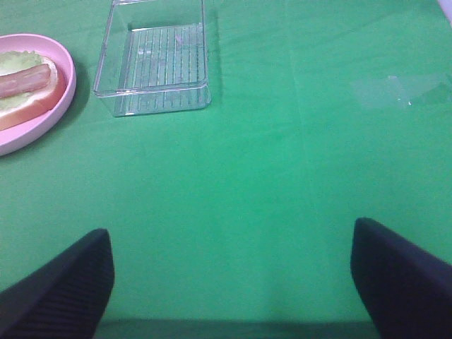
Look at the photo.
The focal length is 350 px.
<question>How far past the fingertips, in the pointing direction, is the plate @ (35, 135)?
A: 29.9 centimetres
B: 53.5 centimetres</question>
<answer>A</answer>
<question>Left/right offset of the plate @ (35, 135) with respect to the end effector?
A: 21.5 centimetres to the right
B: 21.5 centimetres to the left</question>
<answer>B</answer>
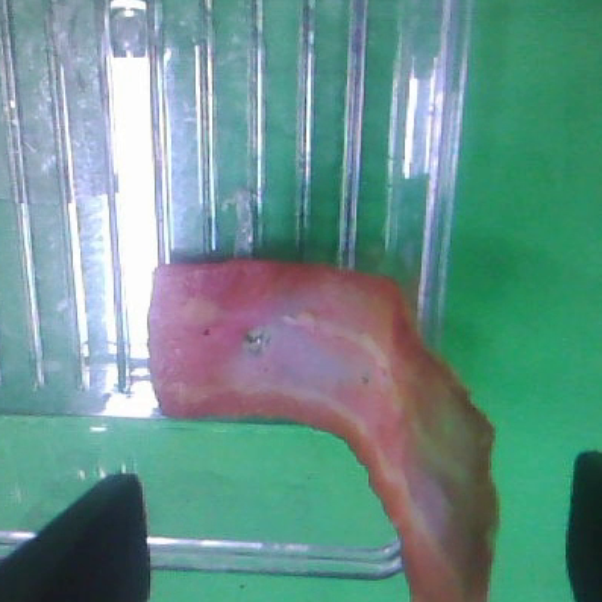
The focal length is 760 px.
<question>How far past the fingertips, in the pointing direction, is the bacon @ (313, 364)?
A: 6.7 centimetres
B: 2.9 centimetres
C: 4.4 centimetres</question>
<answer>A</answer>
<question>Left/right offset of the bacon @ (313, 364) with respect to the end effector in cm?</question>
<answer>0.6 centimetres to the left</answer>
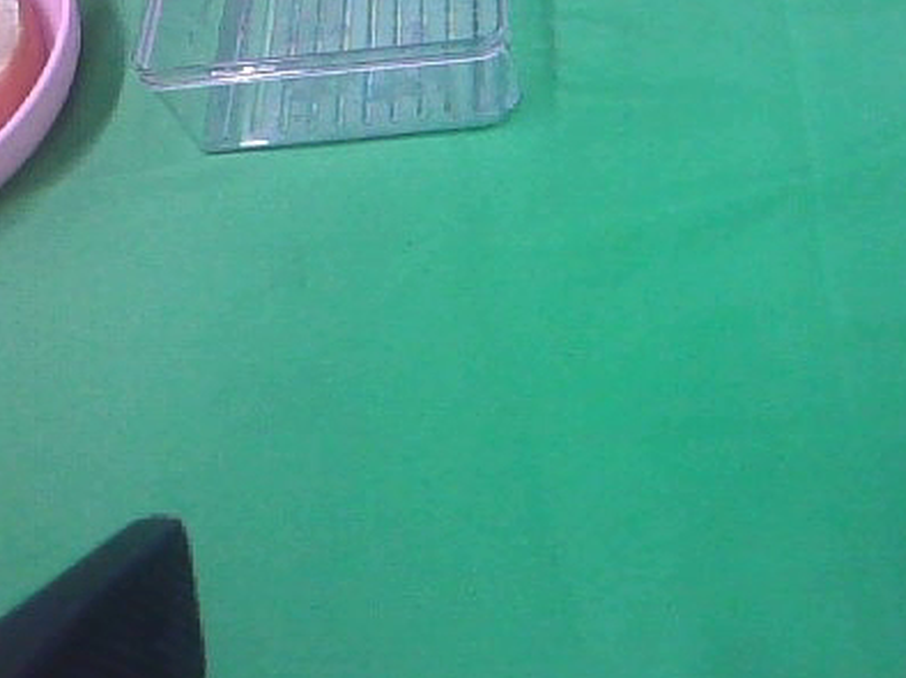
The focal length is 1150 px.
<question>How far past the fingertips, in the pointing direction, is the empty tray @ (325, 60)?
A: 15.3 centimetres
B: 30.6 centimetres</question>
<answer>B</answer>
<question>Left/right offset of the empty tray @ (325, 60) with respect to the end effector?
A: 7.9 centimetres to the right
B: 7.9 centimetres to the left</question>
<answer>B</answer>
